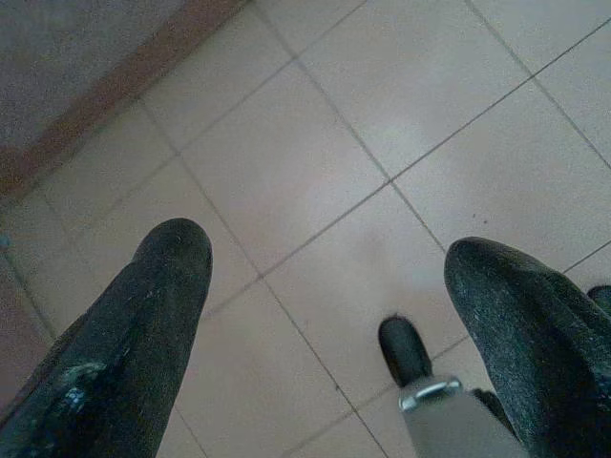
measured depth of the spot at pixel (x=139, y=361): 6.1 centimetres.
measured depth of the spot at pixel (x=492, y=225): 65.6 centimetres.
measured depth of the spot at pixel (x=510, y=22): 66.1 centimetres.
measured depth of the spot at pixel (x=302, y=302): 70.3 centimetres.
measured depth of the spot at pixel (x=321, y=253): 70.4 centimetres.
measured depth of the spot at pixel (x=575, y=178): 63.7 centimetres.
